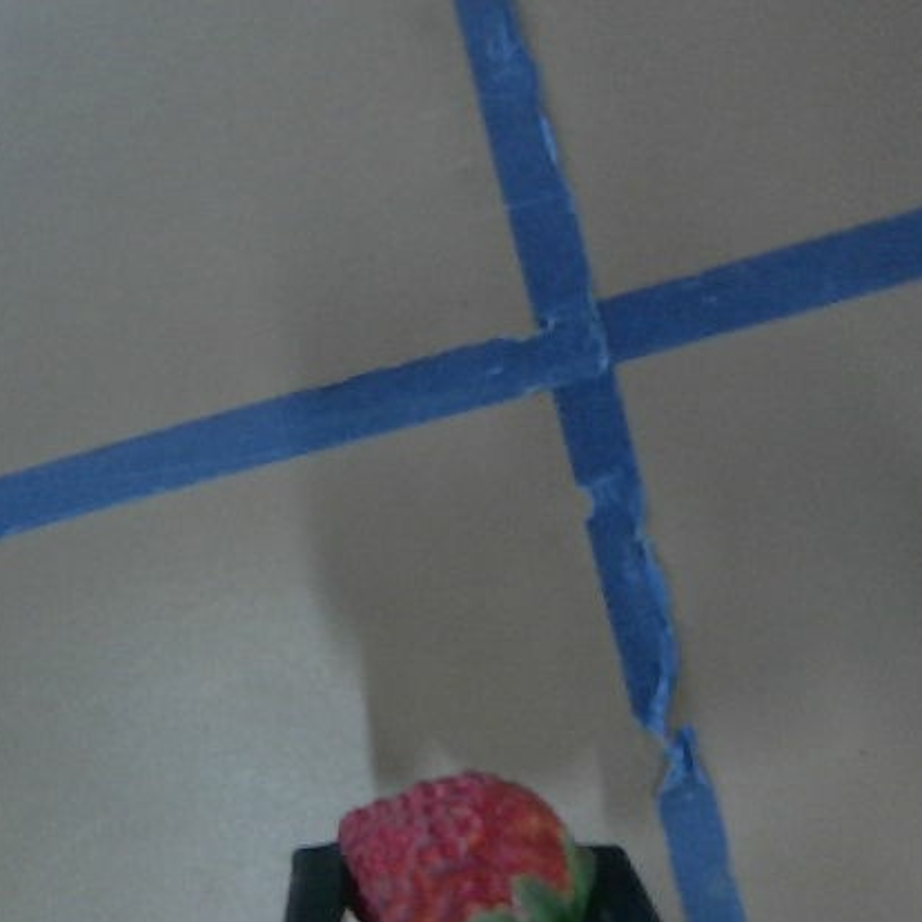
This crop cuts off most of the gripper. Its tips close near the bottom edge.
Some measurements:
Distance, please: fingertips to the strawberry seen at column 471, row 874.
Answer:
Roughly 30 mm.
